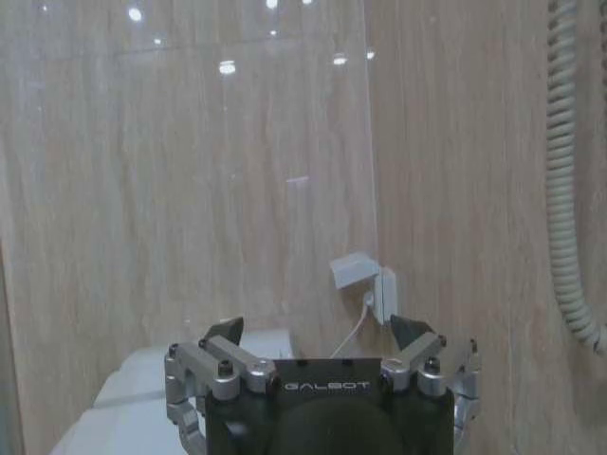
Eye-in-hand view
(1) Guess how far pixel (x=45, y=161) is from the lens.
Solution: 851 mm
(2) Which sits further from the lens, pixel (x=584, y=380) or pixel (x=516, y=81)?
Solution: Pixel (x=516, y=81)
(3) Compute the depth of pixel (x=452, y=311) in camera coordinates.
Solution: 506 mm
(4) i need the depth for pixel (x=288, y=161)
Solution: 876 mm
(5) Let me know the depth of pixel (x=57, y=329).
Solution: 865 mm
